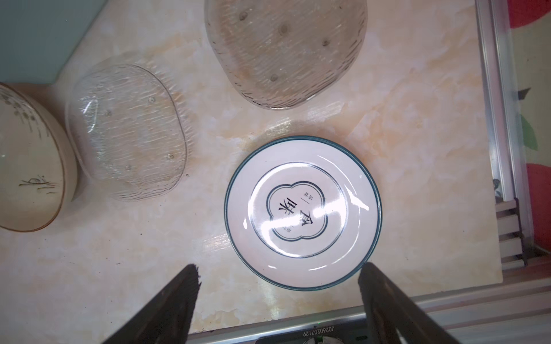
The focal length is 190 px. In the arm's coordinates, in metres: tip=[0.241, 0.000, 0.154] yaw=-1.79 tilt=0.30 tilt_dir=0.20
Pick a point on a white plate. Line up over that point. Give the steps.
White plate: at (303, 214)
Going straight down, the gripper lands at: (290, 185)
Error right in the picture ≈ 0.017 m
Error up in the picture ≈ -0.033 m
Picture right, in the arm's axes = (cos(yaw), sin(yaw)) = (cos(-1.79), sin(-1.79)) = (-0.217, -0.976)
Picture up, in the arm's axes = (-sin(yaw), cos(yaw)) = (0.976, -0.217)
Move = error right · picture right + error up · picture up = 0.017 · (-0.217, -0.976) + (-0.033) · (0.976, -0.217) = (-0.036, -0.009) m
New position = tip + move = (0.241, 0.000) + (-0.036, -0.009) = (0.205, -0.009) m
Distance to move = √((-0.036)² + (-0.009)²) = 0.037 m
Lined up before moving (within 0.02 m)? 0.037 ≥ 0.02, so no
